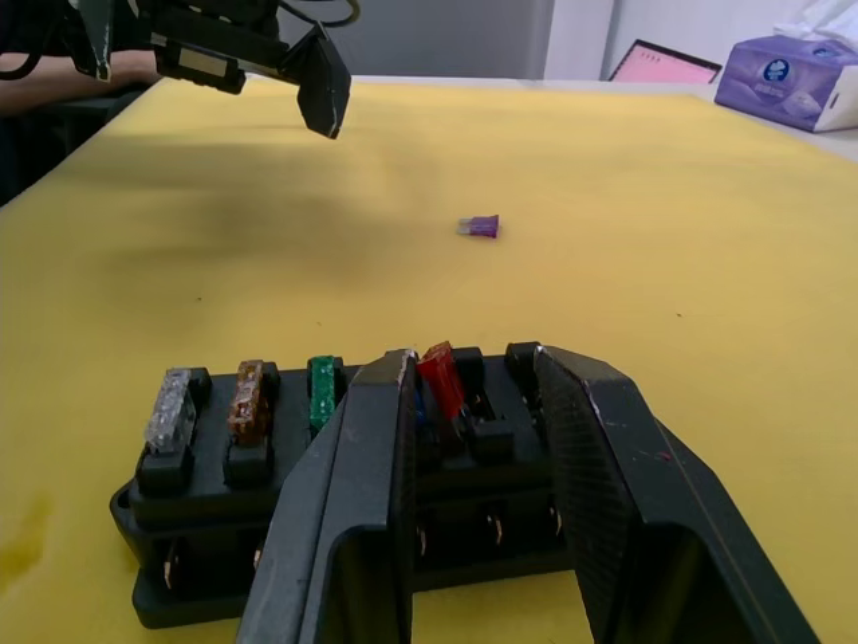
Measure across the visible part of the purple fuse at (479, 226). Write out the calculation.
Real span ≈ 1.9 cm
Opposite edges: (457, 226), (499, 226)
Span in pixels = 499 − 457 = 42 px
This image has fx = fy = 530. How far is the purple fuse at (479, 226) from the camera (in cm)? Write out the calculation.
Distance = focal length × real span / span in pixels = 530 × 1.9 / 42 = 24.0 cm
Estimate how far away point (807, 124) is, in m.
0.495
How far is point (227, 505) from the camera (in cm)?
9.7
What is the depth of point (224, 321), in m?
0.170
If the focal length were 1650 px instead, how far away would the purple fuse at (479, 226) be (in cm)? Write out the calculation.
Distance = focal length × real span / span in pixels = 1650 × 1.9 / 42 = 74.6 cm
